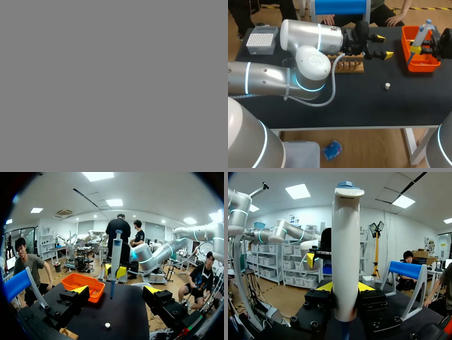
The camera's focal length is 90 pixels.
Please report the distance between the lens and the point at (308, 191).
5.6 feet, roughly.
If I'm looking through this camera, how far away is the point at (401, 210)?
That's 7.3 feet.
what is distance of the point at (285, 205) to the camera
I'd say 7.6 feet.
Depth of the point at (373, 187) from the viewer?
I'd estimate 4.9 feet.
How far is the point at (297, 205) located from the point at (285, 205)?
About 1.7 feet.
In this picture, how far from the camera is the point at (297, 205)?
Its depth is about 7.8 feet.
